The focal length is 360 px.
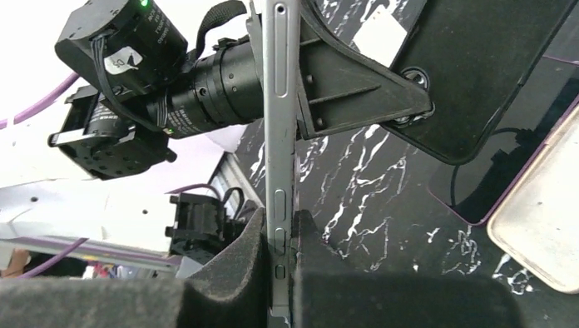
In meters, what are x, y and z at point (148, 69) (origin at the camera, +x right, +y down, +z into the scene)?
(-0.093, -0.062, 0.243)

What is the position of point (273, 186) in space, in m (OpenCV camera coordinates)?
(-0.004, 0.006, 0.095)

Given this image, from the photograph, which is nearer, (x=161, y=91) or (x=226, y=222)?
(x=161, y=91)

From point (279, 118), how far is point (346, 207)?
364 mm

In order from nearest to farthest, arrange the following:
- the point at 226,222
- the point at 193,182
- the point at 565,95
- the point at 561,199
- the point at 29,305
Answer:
the point at 29,305 → the point at 561,199 → the point at 565,95 → the point at 226,222 → the point at 193,182

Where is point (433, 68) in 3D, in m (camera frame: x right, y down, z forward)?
(0.096, -0.063, 0.237)

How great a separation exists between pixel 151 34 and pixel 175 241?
0.30 metres

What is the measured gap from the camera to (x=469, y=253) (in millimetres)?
292

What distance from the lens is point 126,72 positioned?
0.795 ft

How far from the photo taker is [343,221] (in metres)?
0.43

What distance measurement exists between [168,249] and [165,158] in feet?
0.66

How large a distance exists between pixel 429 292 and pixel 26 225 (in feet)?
1.62

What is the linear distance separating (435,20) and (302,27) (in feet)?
0.28

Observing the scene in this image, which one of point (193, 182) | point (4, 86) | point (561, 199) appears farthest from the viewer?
point (193, 182)

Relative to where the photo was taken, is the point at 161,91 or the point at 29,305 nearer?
the point at 29,305

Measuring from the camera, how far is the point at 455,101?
0.770 feet

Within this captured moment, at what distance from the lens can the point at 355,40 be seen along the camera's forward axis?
0.47 metres

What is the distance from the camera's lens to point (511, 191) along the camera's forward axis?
27.3 centimetres

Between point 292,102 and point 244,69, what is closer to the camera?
point 292,102

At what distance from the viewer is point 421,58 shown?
0.774 feet

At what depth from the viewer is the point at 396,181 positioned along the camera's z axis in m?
0.38

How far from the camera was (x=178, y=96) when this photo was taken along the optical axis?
0.887 ft
